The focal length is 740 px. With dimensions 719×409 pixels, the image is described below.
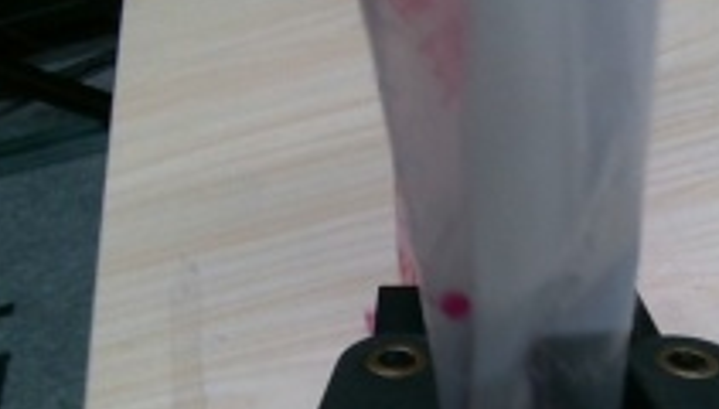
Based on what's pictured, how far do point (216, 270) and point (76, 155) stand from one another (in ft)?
3.856

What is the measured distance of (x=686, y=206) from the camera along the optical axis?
0.713ft

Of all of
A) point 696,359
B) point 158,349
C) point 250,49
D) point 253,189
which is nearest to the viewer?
point 696,359

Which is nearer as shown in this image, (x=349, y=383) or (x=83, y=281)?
(x=349, y=383)

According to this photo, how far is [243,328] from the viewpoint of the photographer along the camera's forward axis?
22.7 centimetres

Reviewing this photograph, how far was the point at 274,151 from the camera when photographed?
0.909 feet

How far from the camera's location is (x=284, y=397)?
0.208 m

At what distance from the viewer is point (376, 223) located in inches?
9.55

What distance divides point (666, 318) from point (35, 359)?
1.032 metres

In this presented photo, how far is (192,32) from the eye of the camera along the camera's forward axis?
342 mm

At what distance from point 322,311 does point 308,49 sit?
0.437ft

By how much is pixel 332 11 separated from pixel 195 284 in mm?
145

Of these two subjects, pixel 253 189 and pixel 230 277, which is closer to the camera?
pixel 230 277

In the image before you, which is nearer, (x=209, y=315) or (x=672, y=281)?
(x=672, y=281)

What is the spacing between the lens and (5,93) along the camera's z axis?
140.6cm

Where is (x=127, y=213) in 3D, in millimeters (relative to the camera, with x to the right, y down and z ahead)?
(-81, 4, 274)

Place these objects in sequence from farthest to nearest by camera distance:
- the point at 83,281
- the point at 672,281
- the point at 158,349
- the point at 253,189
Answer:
the point at 83,281
the point at 253,189
the point at 158,349
the point at 672,281

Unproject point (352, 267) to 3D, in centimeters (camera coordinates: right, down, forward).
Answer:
(-0.1, 2.0, 23.3)

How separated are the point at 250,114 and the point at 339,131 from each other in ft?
0.130

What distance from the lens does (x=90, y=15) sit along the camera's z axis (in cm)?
140.7

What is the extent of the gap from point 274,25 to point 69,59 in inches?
47.14

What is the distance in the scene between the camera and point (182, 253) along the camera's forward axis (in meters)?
0.254

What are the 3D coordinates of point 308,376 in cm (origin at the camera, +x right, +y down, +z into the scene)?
(-1.4, 4.9, 21.0)
